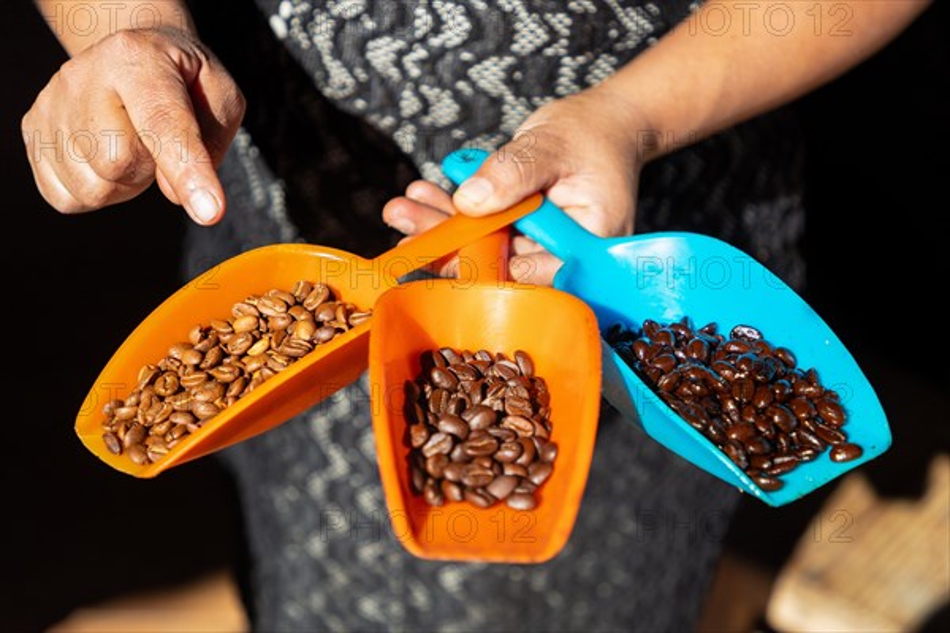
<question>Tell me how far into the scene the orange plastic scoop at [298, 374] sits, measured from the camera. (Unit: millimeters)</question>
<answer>553</answer>
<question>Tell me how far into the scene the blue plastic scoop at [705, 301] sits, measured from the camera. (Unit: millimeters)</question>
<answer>626</answer>
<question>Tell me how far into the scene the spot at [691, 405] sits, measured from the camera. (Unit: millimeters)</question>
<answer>578</answer>
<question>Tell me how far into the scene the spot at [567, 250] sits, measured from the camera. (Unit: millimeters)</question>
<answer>624</answer>
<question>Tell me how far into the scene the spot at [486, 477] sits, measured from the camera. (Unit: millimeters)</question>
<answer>549</answer>
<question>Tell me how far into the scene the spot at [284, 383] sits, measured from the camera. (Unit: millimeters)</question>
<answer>549</answer>
